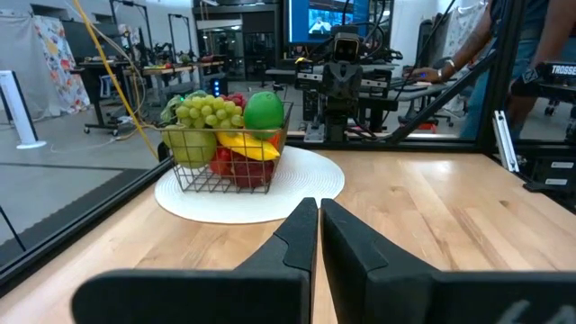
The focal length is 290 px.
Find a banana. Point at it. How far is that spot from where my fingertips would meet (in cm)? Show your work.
Where the fingertips would meet: at (317, 215), depth ~ 11.0 cm
Banana: at (258, 149), depth ~ 48.3 cm
Ahead = object depth - fingertip depth = 48.3 - 11.0 = 37.3 cm
Right of the fingertips ~ -6.2 cm
Down from the fingertips ~ -4.4 cm
Total distance = sqrt(ahead**2 + right**2 + down**2) = sqrt(37.3**2 + (-6.2)**2 + (-4.4)**2) = 38.1 cm
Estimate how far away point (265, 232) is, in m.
0.41
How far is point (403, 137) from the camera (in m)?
0.72
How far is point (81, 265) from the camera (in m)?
0.35
